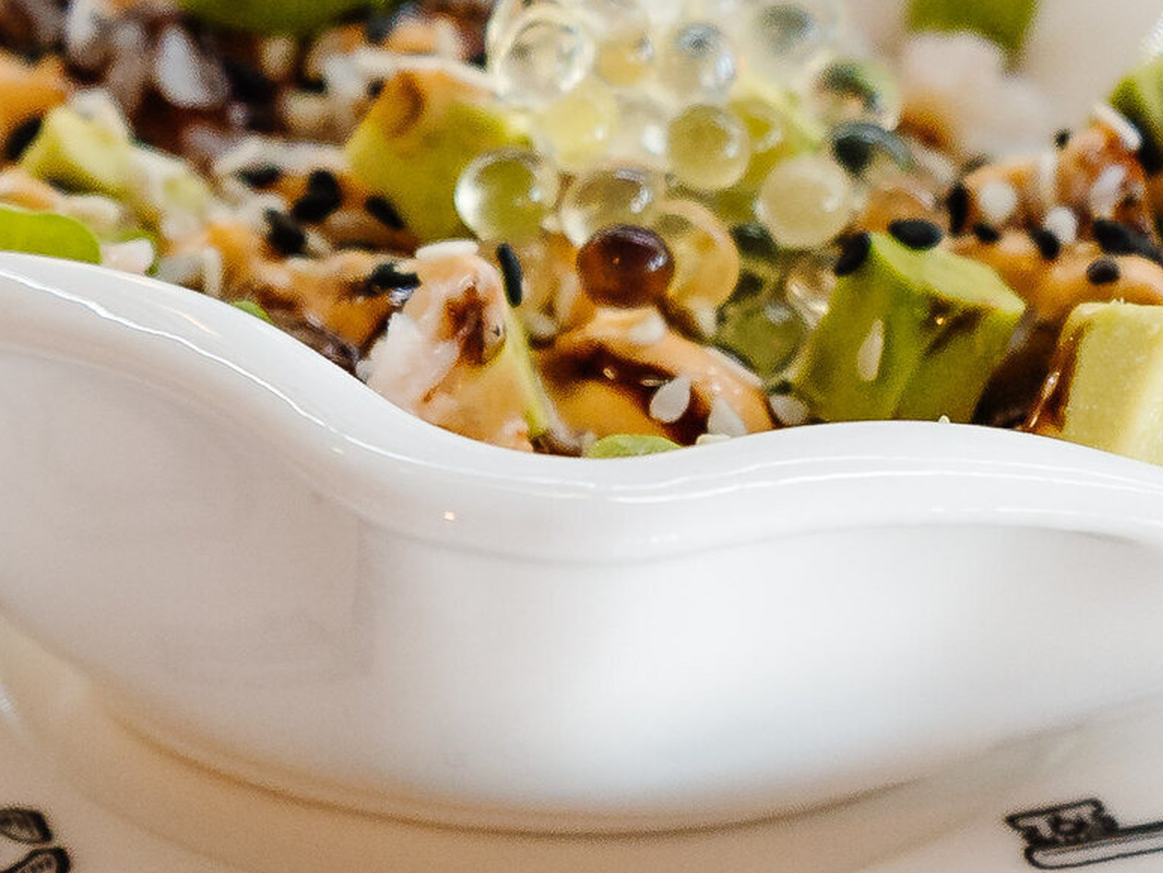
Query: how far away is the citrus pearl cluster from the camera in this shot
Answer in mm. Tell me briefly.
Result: Roughly 343 mm from the viewpoint.
